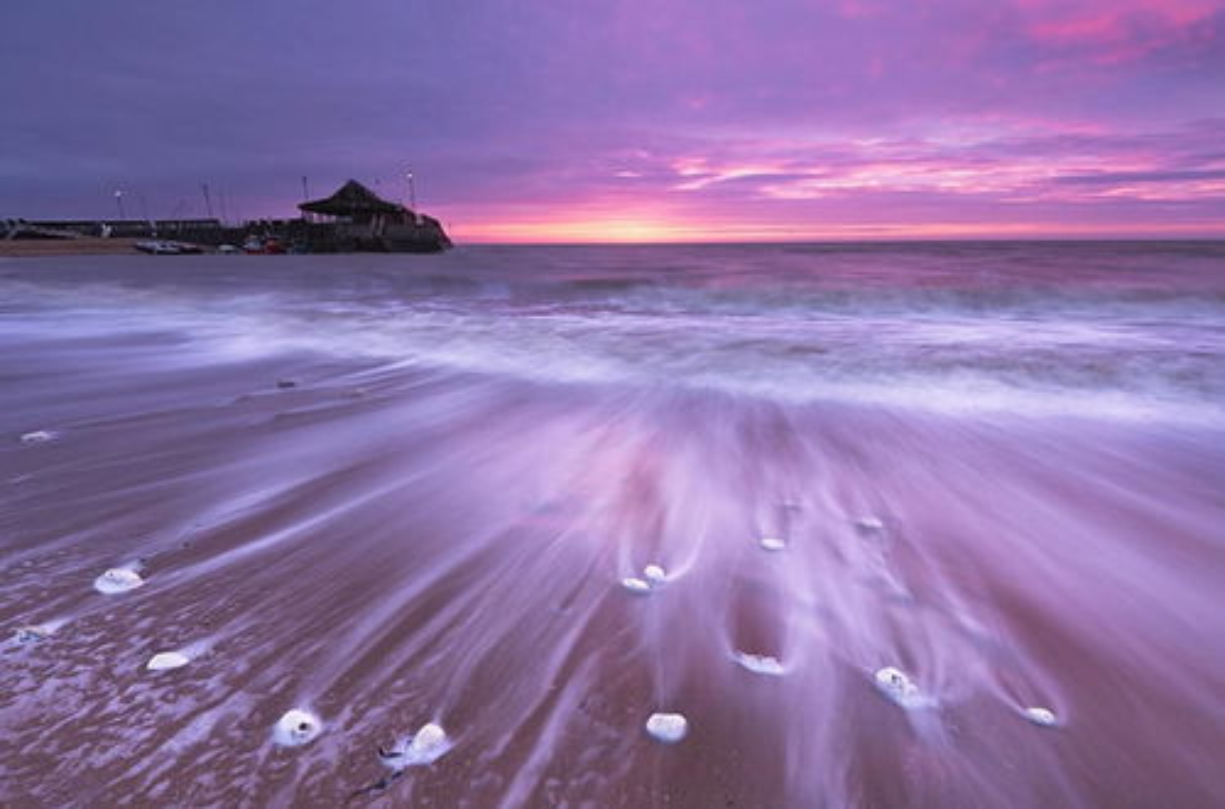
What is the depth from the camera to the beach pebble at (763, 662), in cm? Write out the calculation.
Edge pixels: (735, 661), (786, 668)
True span across the line of sight: about 18.0 cm
Span in the image = sqrt((786 - 735)^2 + (668 - 661)^2) = 51 px
Focal length: about 570 px
Distance = focal length * true span / span in the image = 570 * 18.0 / 51 = 201.2 cm
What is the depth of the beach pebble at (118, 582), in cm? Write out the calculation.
Edge pixels: (92, 586), (143, 575)
True span across the line of sight: about 21.3 cm
Span in the image = sqrt((143 - 92)^2 + (586 - 575)^2) = 52 px
Distance = focal length * true span / span in the image = 570 * 21.3 / 52 = 233.5 cm
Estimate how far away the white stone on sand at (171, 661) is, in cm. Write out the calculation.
Edge pixels: (145, 668), (191, 658)
True span across the line of sight: about 15.6 cm
Span in the image = sqrt((191 - 145)^2 + (668 - 658)^2) = 47 px
Distance = focal length * true span / span in the image = 570 * 15.6 / 47 = 189.2 cm
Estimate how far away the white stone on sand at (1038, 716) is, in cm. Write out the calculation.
Edge pixels: (1021, 713), (1058, 719)
True span across the line of sight: about 11.3 cm
Span in the image = sqrt((1058 - 1021)^2 + (719 - 713)^2) = 37 px
Distance = focal length * true span / span in the image = 570 * 11.3 / 37 = 174.1 cm
